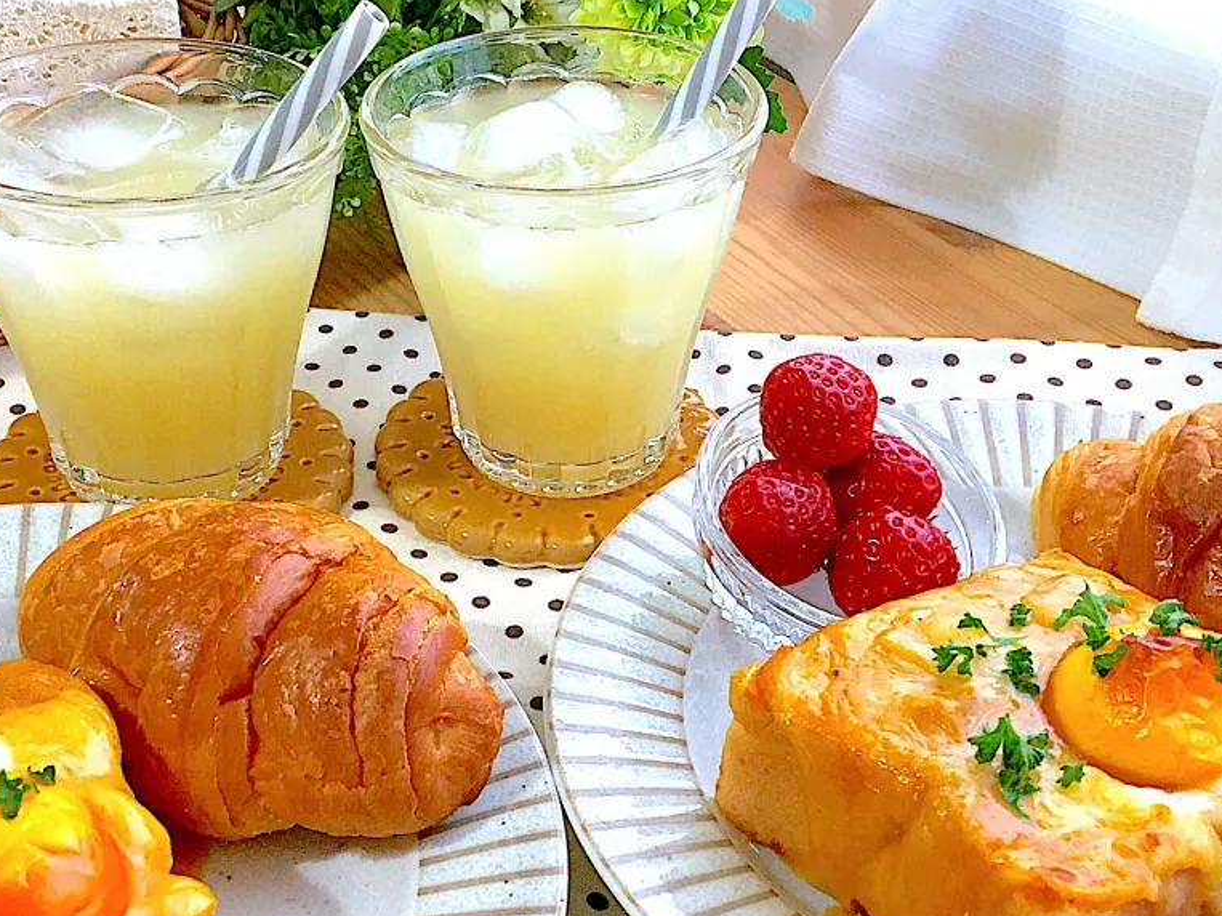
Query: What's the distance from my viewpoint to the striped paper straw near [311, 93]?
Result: approx. 54.7 centimeters
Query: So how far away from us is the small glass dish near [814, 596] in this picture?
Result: approx. 54.1 centimeters
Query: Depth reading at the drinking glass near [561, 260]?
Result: approx. 55.6 centimeters
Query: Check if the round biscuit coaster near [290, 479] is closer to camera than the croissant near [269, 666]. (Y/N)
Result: N
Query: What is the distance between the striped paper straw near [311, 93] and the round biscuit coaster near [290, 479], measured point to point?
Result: approx. 10.5 centimeters
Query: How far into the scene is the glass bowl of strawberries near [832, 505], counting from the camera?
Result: approx. 53.6 centimeters
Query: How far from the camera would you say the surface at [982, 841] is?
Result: approx. 44.5 centimeters
